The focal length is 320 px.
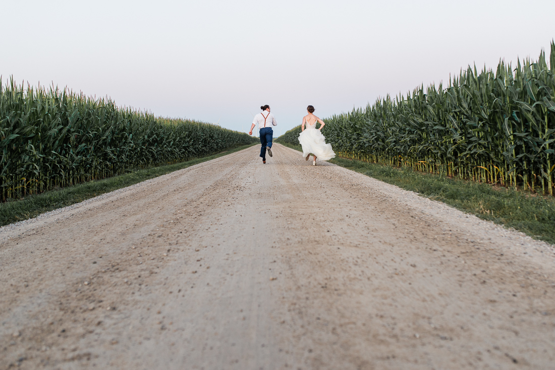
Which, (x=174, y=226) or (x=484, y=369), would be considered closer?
(x=484, y=369)

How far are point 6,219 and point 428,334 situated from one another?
693cm

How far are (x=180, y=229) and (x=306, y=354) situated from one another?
3.03 meters

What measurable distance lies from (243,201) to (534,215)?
4533mm

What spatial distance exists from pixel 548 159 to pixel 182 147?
22.9m

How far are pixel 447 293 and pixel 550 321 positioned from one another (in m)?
0.61

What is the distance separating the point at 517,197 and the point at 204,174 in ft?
29.6

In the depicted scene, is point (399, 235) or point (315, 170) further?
point (315, 170)

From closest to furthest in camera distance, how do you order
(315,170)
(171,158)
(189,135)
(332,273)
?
1. (332,273)
2. (315,170)
3. (171,158)
4. (189,135)

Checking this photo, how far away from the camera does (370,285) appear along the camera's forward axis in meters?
2.64

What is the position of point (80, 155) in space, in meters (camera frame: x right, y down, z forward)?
(-6.62, -1.01, 10.84)

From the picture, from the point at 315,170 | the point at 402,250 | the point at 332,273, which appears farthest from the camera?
the point at 315,170

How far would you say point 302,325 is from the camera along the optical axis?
212 cm

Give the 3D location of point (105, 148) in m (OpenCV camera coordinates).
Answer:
(-6.69, -1.42, 12.54)

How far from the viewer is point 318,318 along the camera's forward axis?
2.19 meters

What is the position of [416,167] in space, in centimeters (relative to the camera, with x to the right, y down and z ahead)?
(523, -67, 1212)

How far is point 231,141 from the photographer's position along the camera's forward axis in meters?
53.6

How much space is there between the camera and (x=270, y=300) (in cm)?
246

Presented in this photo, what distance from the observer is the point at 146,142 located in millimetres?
17312

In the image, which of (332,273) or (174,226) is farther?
(174,226)

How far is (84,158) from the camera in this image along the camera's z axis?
10.9 meters

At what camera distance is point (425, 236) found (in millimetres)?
3883

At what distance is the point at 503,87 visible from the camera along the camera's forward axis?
7.10 metres
